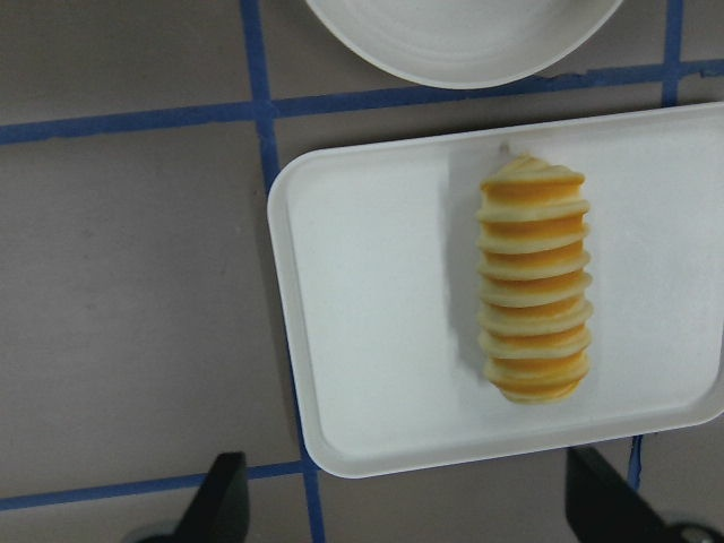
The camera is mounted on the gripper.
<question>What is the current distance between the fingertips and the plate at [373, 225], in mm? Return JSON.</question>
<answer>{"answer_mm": 180}</answer>
